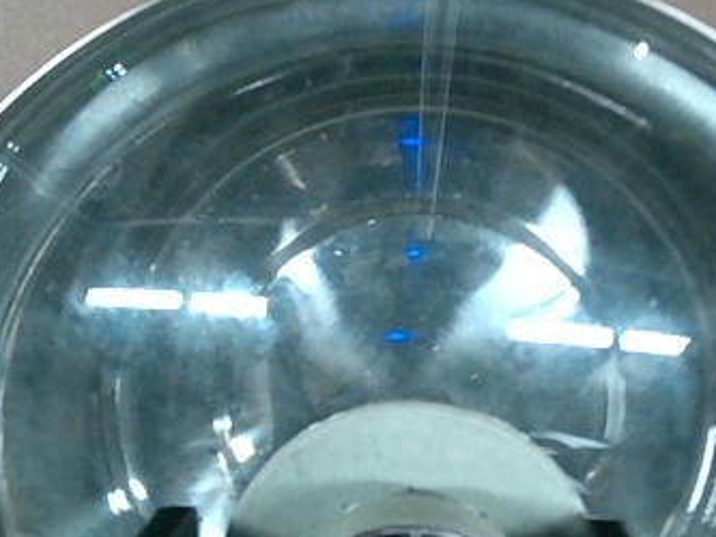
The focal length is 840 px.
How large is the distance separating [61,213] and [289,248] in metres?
0.052

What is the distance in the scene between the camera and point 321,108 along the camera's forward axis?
0.629 ft

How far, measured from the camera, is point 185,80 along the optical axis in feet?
0.592

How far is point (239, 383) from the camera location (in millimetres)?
217

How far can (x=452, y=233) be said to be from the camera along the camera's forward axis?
206 millimetres

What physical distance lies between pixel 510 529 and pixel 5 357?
122 mm

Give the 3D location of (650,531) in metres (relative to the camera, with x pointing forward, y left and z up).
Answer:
(0.209, -0.076, -0.068)

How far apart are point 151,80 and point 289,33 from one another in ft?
0.100

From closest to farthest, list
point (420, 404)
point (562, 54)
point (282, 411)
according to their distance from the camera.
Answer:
point (420, 404) → point (562, 54) → point (282, 411)

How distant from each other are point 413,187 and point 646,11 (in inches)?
2.69

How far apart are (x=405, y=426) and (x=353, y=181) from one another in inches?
3.00

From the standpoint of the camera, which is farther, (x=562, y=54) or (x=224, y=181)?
(x=224, y=181)

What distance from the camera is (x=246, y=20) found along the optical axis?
0.567ft

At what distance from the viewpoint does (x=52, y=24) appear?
1.022ft

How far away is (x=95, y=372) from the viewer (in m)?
0.210

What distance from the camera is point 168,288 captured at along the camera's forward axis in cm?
21.1

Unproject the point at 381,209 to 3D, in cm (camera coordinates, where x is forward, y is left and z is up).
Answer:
(20.6, -0.6, 1.5)

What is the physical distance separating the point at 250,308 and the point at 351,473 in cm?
7.7

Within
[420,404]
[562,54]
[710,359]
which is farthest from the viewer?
[710,359]

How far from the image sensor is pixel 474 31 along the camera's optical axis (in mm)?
175

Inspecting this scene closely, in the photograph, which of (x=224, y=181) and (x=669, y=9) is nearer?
(x=669, y=9)

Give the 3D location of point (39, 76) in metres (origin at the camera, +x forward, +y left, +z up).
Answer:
(0.173, 0.063, 0.039)
